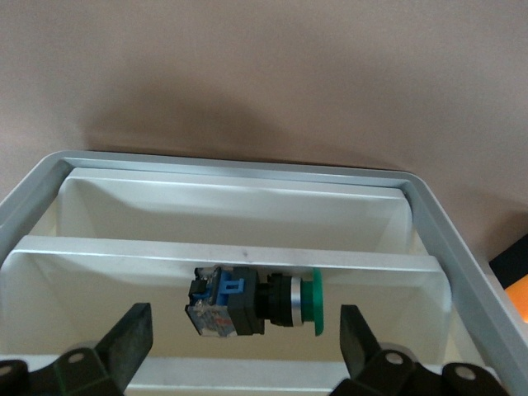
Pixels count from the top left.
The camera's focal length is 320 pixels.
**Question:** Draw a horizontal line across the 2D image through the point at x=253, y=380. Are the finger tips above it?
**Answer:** yes

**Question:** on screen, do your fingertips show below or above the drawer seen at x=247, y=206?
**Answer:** below

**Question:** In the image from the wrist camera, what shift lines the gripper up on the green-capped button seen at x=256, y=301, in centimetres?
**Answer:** 0.4 to the right; 0.3 up

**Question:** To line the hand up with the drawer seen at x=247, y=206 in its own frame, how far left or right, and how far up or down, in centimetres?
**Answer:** 0.4 to the left; 5.1 up

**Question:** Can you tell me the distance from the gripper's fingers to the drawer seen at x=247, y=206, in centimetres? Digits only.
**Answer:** 10.1

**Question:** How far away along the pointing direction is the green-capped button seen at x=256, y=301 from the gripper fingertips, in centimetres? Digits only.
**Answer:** 2.1

